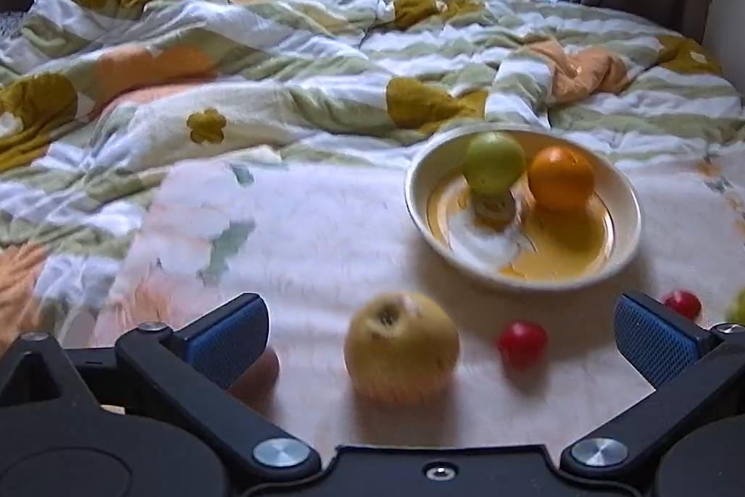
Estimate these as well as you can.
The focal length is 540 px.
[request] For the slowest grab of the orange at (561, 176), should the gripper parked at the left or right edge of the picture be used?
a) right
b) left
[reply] b
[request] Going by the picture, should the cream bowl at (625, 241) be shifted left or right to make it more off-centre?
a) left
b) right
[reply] b
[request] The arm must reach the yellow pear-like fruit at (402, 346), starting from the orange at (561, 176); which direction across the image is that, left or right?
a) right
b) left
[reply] b
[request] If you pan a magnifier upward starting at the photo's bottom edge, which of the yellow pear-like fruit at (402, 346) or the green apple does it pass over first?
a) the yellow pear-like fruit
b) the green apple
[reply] a
